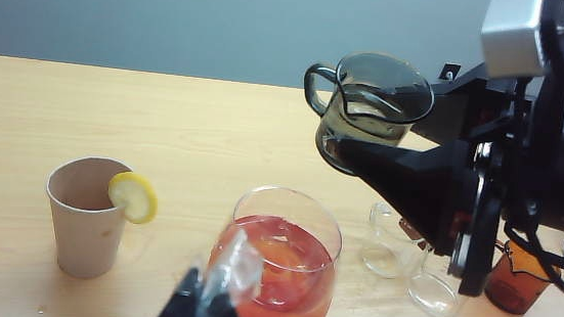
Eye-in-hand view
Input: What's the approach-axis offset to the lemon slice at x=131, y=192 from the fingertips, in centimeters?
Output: It's 24.1 cm.
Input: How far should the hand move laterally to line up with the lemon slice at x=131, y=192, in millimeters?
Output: 92 mm to the left to line up with the lemon slice at x=131, y=192.
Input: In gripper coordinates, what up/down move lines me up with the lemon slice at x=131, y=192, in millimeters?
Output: The up/down move of the end effector in its own frame that lines it up with the lemon slice at x=131, y=192 is 179 mm down.
